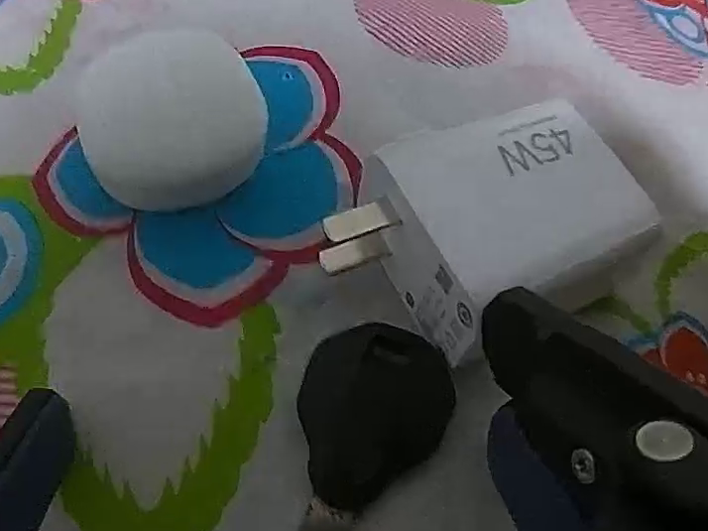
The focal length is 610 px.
Imagine wiping the image blank with a sideways stroke beginning at the right border. Does the pale rounded block at (172, 121) vanish ahead of the centre point? Format: JSON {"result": "no"}
In the picture, if the black-headed key at (370, 414) slid a little to the right, would the sideways gap between the black-headed key at (370, 414) and the pale rounded block at (172, 121) widen? Format: JSON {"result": "yes"}
